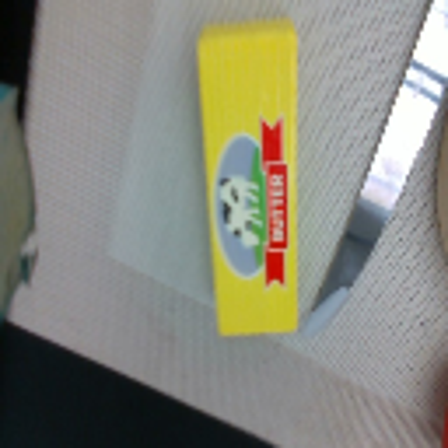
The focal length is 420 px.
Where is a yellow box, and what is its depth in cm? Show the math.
Position in the image: (246, 71)
Edge pixels: (208, 178), (295, 178)
Span in pixels = 295 − 208 = 87 px
True span ≈ 3.5 cm
Distance from the camera = focal length × true span / span in pixels = 420 × 3.5 / 87 = 16.9 cm
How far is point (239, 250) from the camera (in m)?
0.18
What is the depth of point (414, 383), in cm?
23.2
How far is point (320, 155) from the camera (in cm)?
18.9
